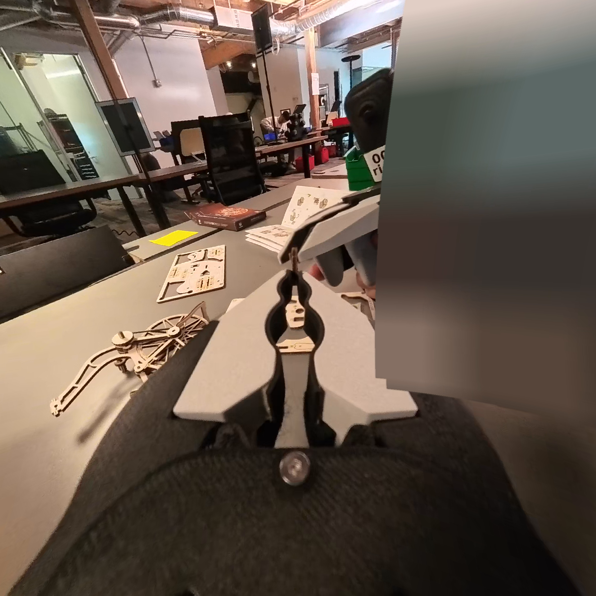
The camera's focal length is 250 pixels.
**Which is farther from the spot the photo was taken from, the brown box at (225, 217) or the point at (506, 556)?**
In this photo, of the brown box at (225, 217) and the point at (506, 556), the more distant one is the brown box at (225, 217).

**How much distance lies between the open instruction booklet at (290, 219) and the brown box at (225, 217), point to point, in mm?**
A string stretched from the open instruction booklet at (290, 219) to the brown box at (225, 217) would measure 159 millimeters.

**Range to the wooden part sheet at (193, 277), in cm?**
Measured from the camera, the wooden part sheet at (193, 277) is 38 centimeters away.

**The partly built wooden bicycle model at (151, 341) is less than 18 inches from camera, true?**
Yes.

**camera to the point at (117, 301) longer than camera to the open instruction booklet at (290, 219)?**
No.

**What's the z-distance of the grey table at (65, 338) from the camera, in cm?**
Seen from the camera, the grey table at (65, 338) lies at a depth of 30 centimeters.

